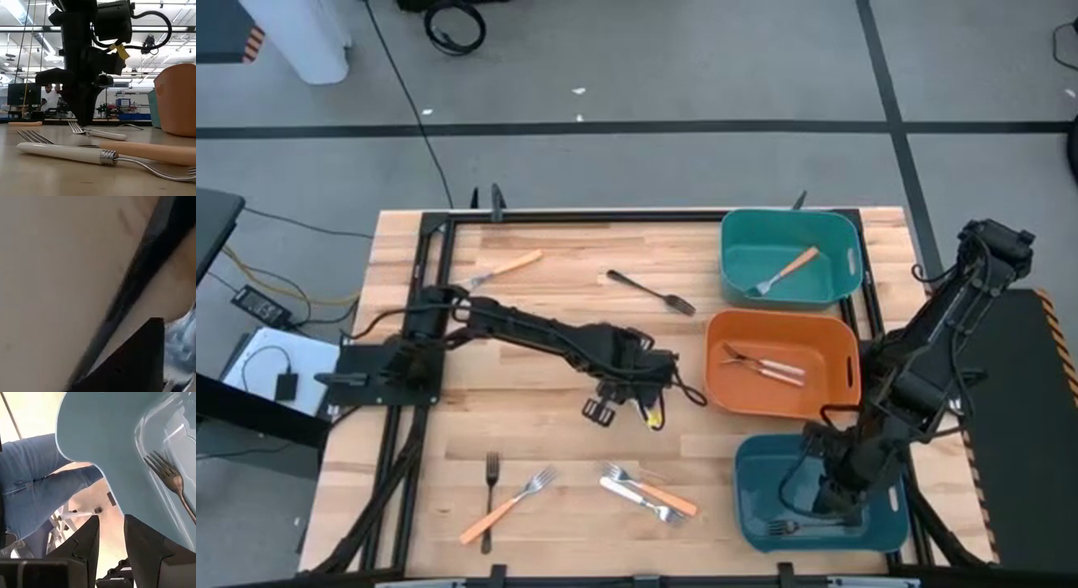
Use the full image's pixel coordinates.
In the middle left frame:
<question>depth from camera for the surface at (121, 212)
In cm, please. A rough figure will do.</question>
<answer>12</answer>
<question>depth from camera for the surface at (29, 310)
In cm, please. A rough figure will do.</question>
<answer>14</answer>
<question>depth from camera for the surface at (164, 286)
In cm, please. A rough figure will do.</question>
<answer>12</answer>
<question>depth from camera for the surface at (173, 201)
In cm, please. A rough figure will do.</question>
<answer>11</answer>
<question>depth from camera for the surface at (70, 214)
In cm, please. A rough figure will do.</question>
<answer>13</answer>
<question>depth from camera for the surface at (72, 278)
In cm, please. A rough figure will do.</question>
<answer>13</answer>
